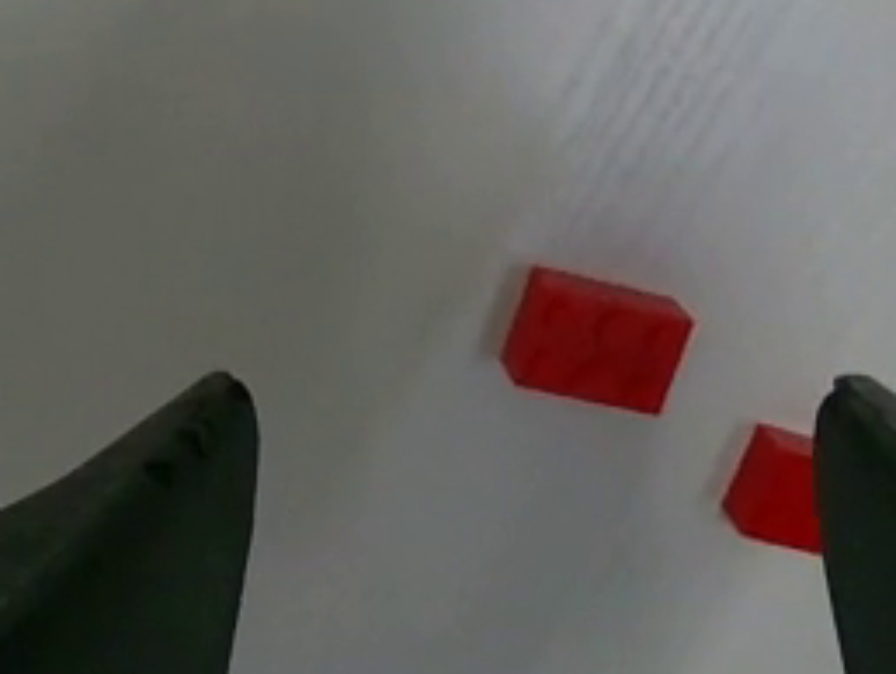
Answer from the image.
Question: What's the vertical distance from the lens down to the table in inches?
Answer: 7.2 in.

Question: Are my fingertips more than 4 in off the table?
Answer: No.

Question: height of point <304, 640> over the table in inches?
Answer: 0.0 in.

